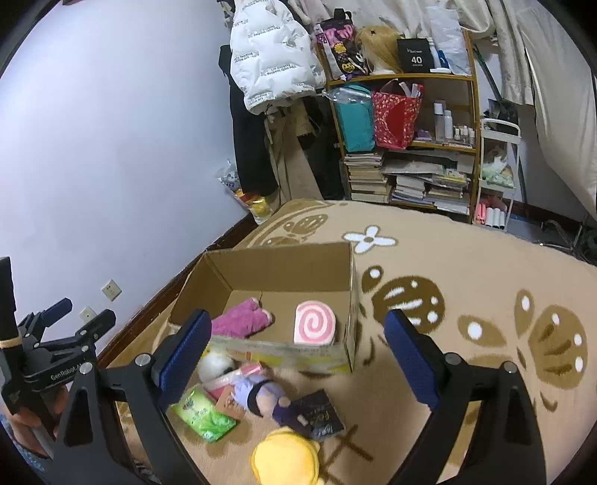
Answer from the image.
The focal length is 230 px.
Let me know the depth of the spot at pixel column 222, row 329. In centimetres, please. 32.0 centimetres
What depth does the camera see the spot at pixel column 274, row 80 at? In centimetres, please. 67.8 centimetres
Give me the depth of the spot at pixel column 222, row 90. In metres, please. 1.054 metres
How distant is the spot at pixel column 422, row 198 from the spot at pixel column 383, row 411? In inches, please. 41.8 inches
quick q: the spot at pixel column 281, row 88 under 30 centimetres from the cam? no
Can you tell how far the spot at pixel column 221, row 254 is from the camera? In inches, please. 14.2 inches
